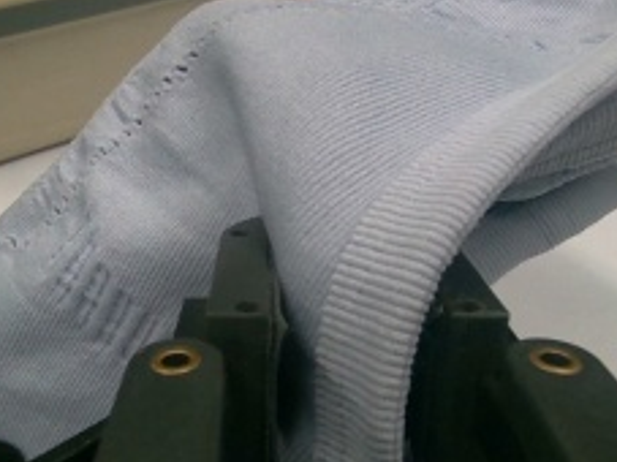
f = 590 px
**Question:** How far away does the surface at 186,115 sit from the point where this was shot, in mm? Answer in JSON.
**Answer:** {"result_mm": 123}

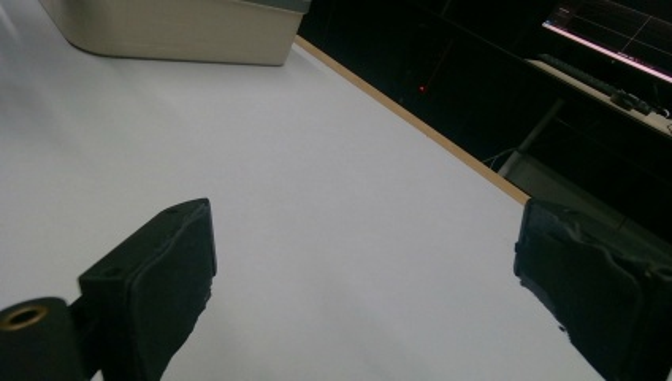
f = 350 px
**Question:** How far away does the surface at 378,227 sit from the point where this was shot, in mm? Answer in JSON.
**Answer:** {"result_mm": 273}

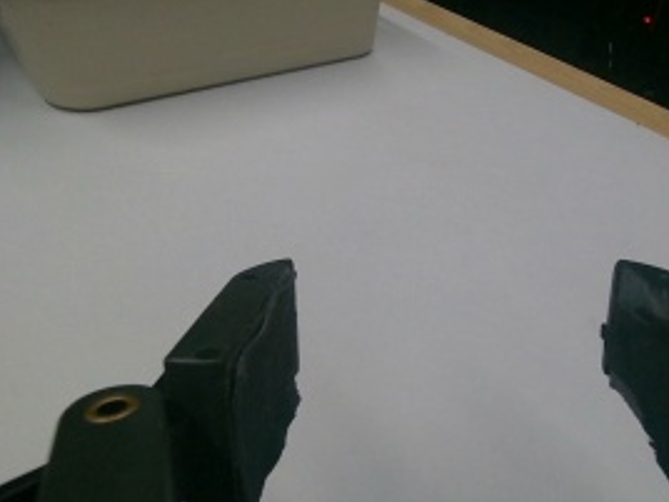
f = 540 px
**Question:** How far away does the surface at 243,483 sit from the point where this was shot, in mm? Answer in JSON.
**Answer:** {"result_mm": 72}

